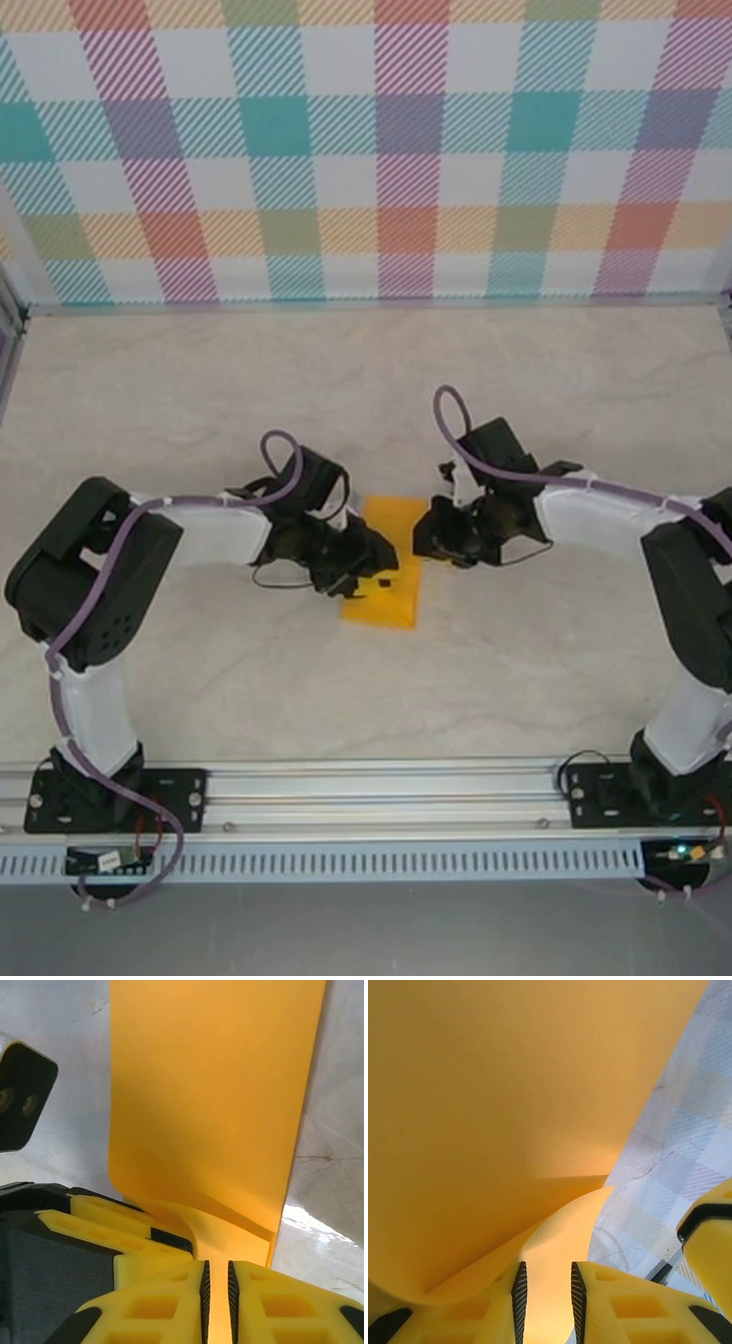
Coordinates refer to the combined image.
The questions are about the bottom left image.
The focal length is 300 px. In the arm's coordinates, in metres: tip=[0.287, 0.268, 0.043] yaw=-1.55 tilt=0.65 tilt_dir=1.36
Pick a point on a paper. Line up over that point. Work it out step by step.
Paper: pixel (210, 1094)
Going straight down, the gripper lands at: (267, 1231)
Gap right in the image ≈ -0.027 m
Gap up in the image ≈ 0.052 m
Image right, in the arm's axes = (cos(yaw), sin(yaw)) = (cos(-1.55), sin(-1.55)) = (0.021, -1.000)
Image up, in the arm's axes = (-sin(yaw), cos(yaw)) = (1.000, 0.021)
Move = gap right × image right + gap up × image up = -0.027 × (0.021, -1.000) + 0.052 × (1.000, 0.021) = (0.051, 0.028) m
Target = tip + move = (0.287, 0.268) + (0.051, 0.028) = (0.338, 0.296) m
Distance to move = √(0.051² + 0.028²) = 0.058 m
Lined up before moving (within 0.02 m)? 0.058 ≥ 0.02, so no
